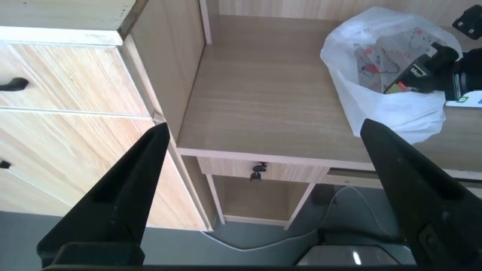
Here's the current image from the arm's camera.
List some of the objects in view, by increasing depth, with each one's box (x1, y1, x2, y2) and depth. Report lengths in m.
- wooden drawer cabinet: [0, 42, 150, 116]; 0.328 m
- white plastic bag: [321, 8, 462, 144]; 0.429 m
- wooden drawer cabinet: [198, 157, 329, 183]; 0.559 m

